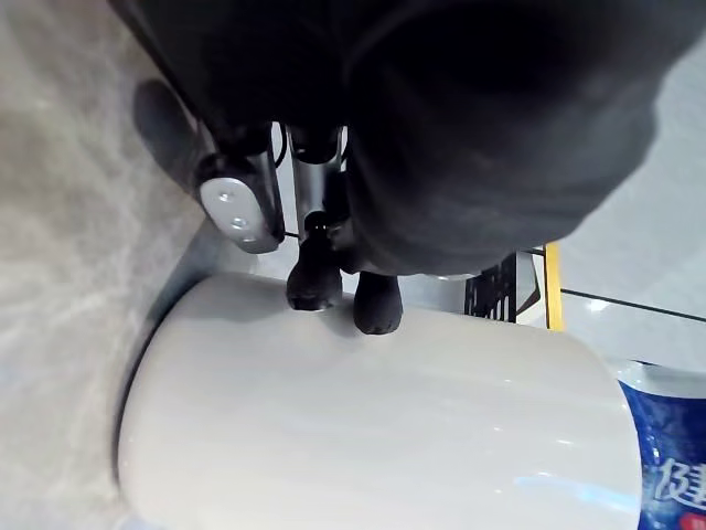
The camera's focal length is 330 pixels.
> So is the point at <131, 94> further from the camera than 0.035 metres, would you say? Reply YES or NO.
YES
